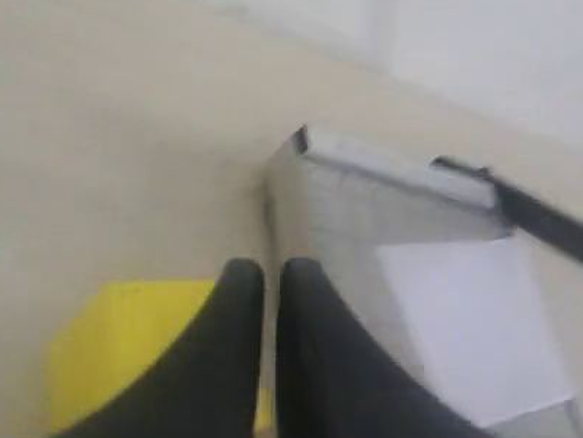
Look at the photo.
Prompt: Please find the distance between the paper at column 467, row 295 and the gripper's fingertips. Answer in centimetres.
Response: 33.3 cm

